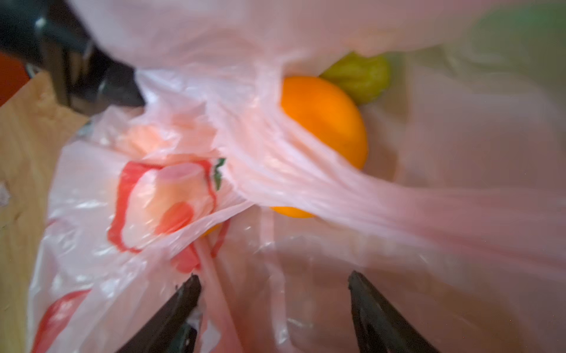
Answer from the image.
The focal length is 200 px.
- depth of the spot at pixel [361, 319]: 83 mm
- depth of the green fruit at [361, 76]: 127 mm
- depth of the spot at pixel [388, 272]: 111 mm
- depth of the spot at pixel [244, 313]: 121 mm
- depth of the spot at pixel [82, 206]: 117 mm
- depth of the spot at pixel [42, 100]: 265 mm
